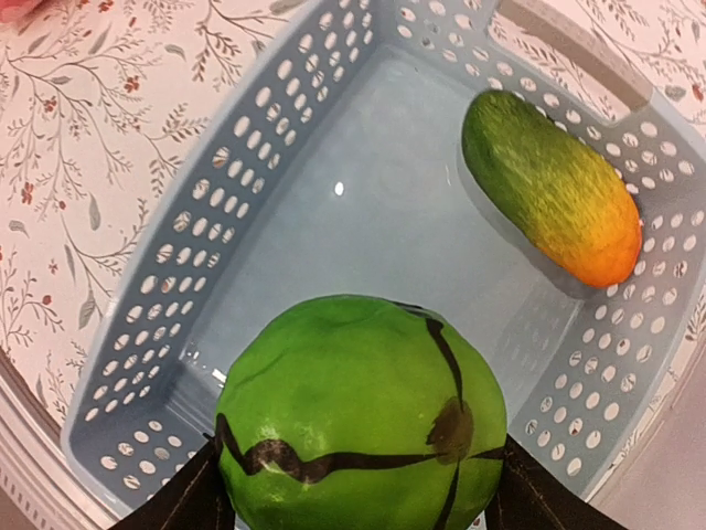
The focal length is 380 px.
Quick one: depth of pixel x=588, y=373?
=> Roughly 15.9cm
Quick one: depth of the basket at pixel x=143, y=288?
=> Roughly 13.6cm
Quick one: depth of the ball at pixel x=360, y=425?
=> Roughly 6.3cm
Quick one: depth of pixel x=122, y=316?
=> Roughly 13.0cm
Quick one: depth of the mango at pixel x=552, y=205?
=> Roughly 15.4cm
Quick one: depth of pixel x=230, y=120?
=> Roughly 12.9cm
